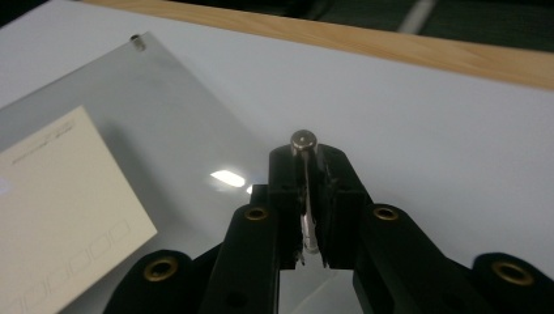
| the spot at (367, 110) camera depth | 7.8 inches |
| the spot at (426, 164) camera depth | 6.5 inches |
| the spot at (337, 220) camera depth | 3.0 inches |
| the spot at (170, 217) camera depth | 6.7 inches |
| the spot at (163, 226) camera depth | 6.6 inches |
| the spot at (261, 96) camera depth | 8.8 inches |
